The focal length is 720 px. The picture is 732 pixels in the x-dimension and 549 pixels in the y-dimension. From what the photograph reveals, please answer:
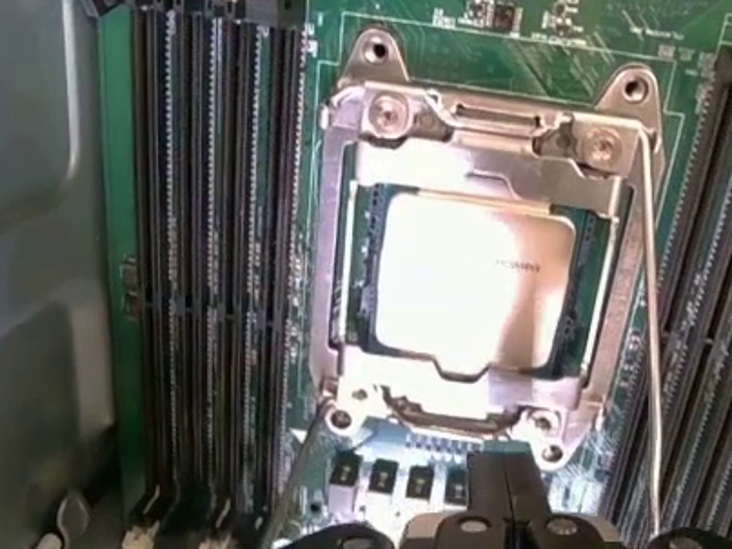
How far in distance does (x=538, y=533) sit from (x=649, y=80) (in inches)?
3.81

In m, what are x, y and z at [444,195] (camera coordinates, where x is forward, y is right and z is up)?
(0.159, 0.018, 0.018)

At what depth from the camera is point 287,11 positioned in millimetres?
144

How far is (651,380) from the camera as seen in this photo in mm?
169

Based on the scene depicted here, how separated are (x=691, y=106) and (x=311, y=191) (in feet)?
0.288

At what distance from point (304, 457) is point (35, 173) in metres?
0.097

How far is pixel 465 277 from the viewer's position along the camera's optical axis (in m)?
0.164

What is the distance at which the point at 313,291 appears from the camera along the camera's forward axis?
0.181 meters

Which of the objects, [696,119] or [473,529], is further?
[696,119]

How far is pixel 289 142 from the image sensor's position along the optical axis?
0.538 feet

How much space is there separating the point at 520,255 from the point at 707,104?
2.04 inches

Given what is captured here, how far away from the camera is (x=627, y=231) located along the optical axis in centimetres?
15.6

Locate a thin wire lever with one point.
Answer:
[654, 357]

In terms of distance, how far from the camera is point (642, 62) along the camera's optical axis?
147 mm

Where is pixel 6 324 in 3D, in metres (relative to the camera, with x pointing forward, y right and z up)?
(0.160, -0.076, -0.011)

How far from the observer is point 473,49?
0.153 metres

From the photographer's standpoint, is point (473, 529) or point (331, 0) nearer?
point (473, 529)

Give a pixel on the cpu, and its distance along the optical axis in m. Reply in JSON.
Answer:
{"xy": [473, 286], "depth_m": 0.164}

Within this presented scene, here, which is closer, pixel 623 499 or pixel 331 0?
pixel 331 0
